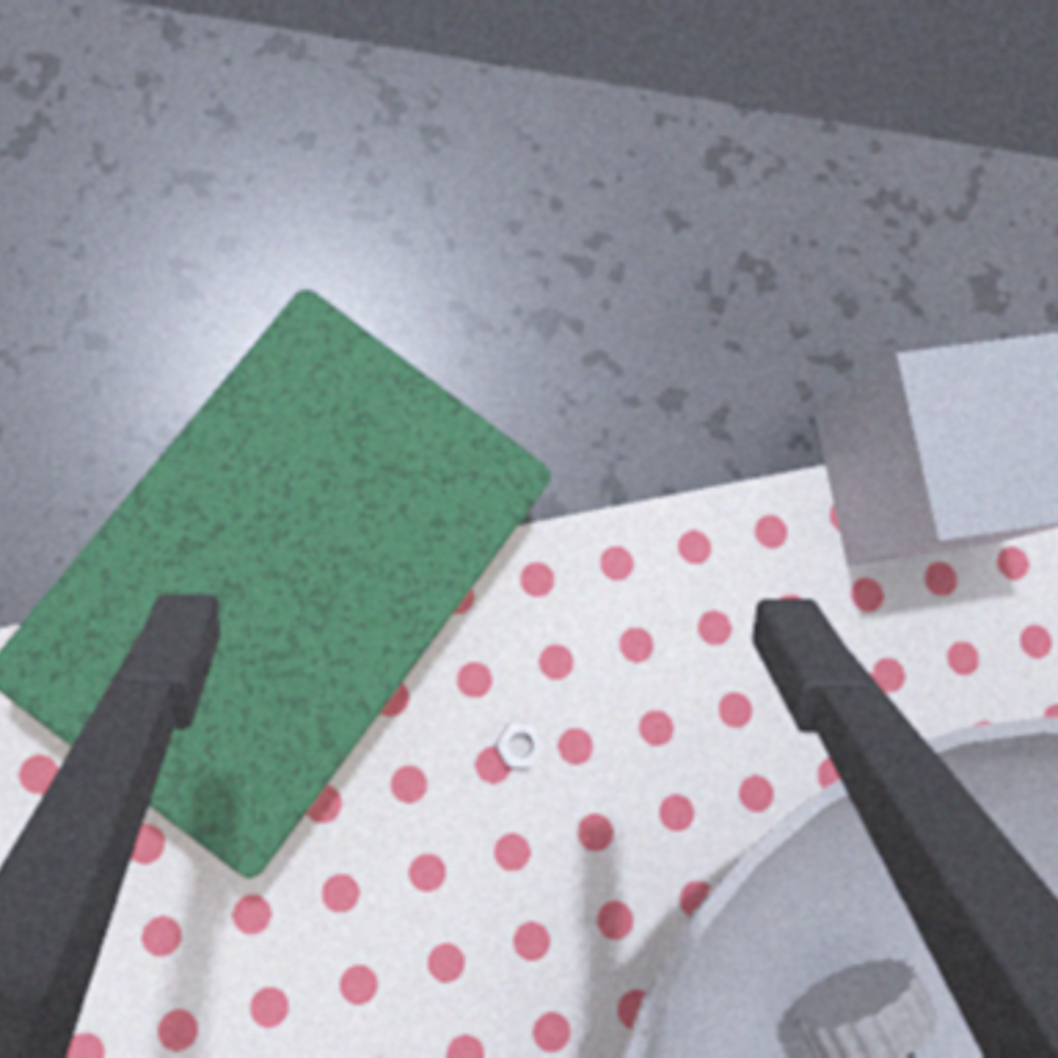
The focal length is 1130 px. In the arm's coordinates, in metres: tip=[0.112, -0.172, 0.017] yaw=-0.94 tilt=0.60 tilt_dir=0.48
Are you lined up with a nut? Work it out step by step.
Nut: at (533, 745)
Going straight down, the gripper lands at: (420, 653)
Gap right in the picture ~ 0.030 m
Gap up in the picture ~ -0.020 m
Picture right, in the arm's axes = (cos(yaw), sin(yaw)) = (cos(-0.94), sin(-0.94)) = (0.590, -0.808)
Picture up, in the arm's axes = (-sin(yaw), cos(yaw)) = (0.808, 0.590)
Move = gap right * picture right + gap up * picture up = 0.030 * (0.590, -0.808) + (-0.020) * (0.808, 0.590) = (0.002, -0.036) m
Target = tip + move = (0.112, -0.172) + (0.002, -0.036) = (0.114, -0.208) m
Distance to move = sqrt(0.002**2 + (-0.036)**2) = 0.036 m
Lined up (within 0.02 m)? 0.036 >= 0.02, so no
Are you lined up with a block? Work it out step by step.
Block: at (962, 447)
Going straight down, the gripper lands at: (420, 653)
Gap right in the picture ~ 0.120 m
Gap up in the picture ~ 0.046 m
Picture right, in the arm's axes = (cos(yaw), sin(yaw)) = (cos(-0.94), sin(-0.94)) = (0.590, -0.808)
Picture up, in the arm's axes = (-sin(yaw), cos(yaw)) = (0.808, 0.590)
Move = gap right * picture right + gap up * picture up = 0.120 * (0.590, -0.808) + 0.046 * (0.808, 0.590) = (0.108, -0.070) m
Target = tip + move = (0.112, -0.172) + (0.108, -0.070) = (0.220, -0.242) m
Distance to move = sqrt(0.108**2 + (-0.070)**2) = 0.129 m
Lined up (within 0.02 m)? 0.129 >= 0.02, so no
